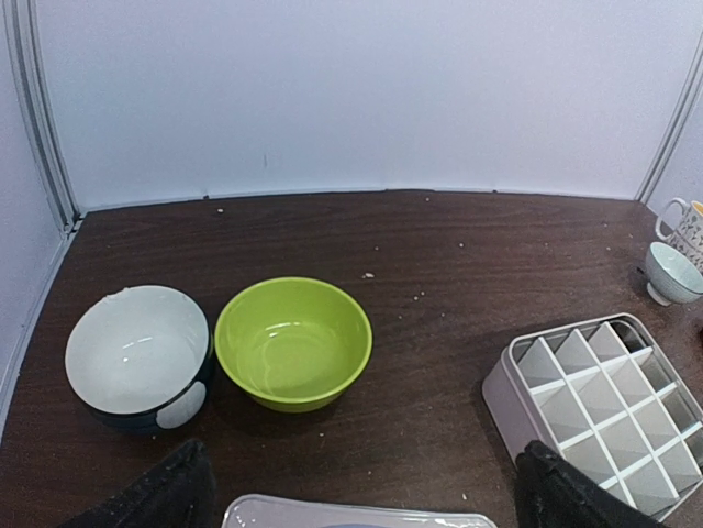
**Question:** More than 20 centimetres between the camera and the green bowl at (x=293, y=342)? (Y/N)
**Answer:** Y.

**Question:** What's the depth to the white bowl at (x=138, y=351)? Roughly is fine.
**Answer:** 25 centimetres.

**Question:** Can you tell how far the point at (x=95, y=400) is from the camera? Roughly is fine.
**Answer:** 19 centimetres.

